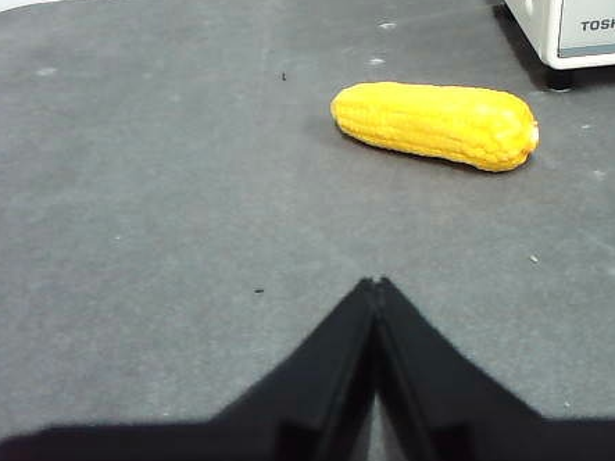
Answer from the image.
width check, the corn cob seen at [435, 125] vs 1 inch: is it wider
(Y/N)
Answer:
Y
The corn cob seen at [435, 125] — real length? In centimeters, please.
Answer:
That's around 13.2 centimeters.
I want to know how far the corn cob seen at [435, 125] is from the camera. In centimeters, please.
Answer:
The depth is 35.7 centimeters.
